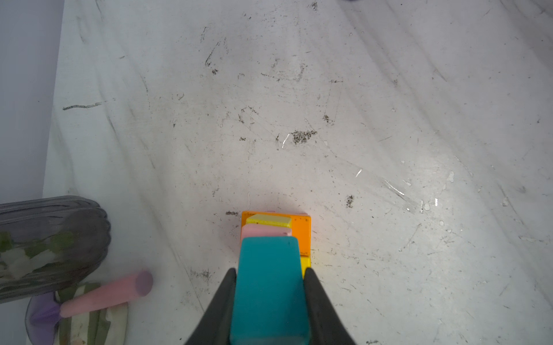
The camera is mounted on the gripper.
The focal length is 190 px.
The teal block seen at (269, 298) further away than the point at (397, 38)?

No

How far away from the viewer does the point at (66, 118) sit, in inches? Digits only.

11.5

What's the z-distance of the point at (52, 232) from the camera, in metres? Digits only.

0.199

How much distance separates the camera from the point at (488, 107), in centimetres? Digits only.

19.2

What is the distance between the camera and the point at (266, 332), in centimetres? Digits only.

7.0

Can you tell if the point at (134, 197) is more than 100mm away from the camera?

Yes

